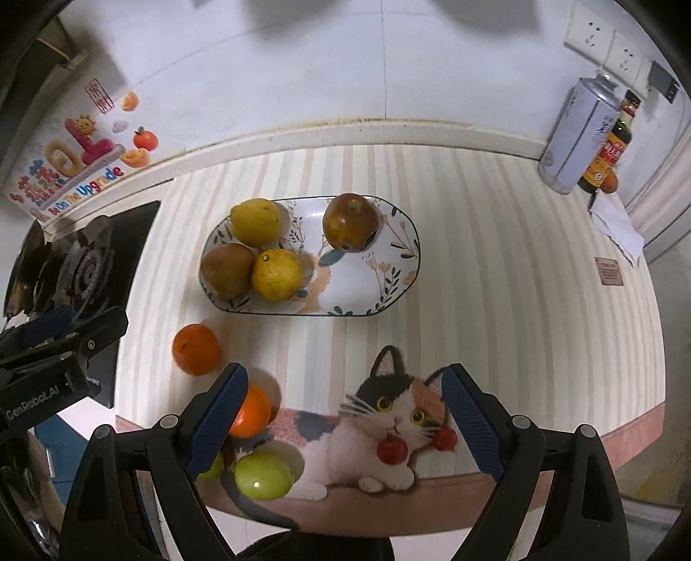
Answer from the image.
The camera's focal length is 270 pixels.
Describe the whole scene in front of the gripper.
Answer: A table with a striped cover stands against a pale wall, holding a plate of round fruit, with more fruit lying loose near the gripper. A metal can and a dark bottle are in the far right corner, and a black stove is on the left. The black arms of the gripper reach in from the bottom of the view.
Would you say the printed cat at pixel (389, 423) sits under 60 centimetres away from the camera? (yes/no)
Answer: Yes
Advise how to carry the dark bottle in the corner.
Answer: Grip it firmly and keep it upright
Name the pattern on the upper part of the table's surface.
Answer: Beige and white stripes
